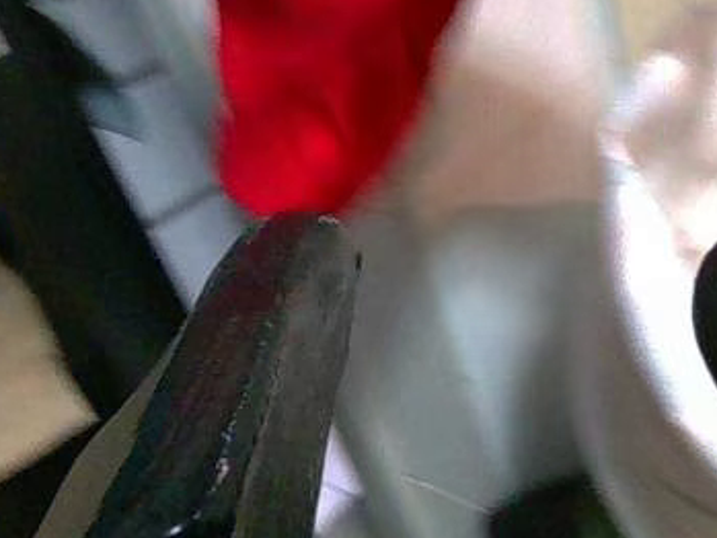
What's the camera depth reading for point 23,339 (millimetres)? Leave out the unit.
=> 528
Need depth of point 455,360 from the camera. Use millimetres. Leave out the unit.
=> 538
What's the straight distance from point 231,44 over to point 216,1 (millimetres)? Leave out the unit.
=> 14
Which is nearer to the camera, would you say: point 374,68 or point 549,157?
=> point 374,68
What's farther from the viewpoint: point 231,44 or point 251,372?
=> point 231,44
